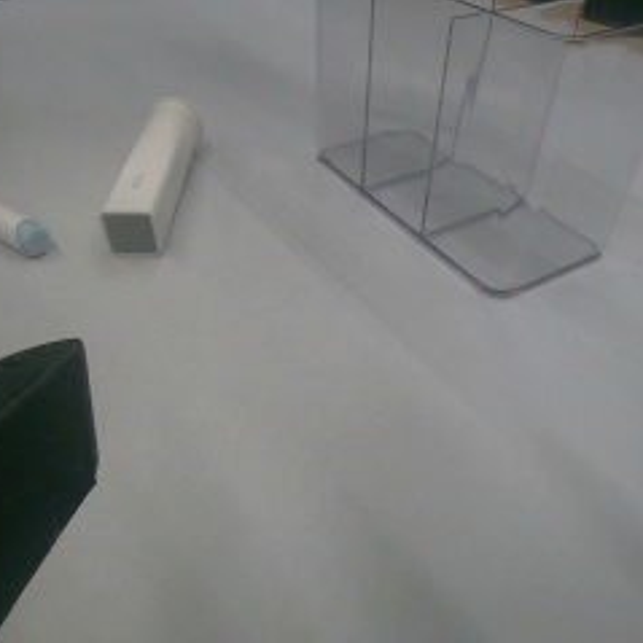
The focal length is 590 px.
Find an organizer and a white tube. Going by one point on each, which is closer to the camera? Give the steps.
Organizer: at (493, 98), depth ~ 17.0 cm
White tube: at (141, 203), depth ~ 20.9 cm
Comparison: 17.0 < 20.9
Closer to the camera: organizer
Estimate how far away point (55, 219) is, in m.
0.237
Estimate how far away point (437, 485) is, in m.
0.148
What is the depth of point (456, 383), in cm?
17.4
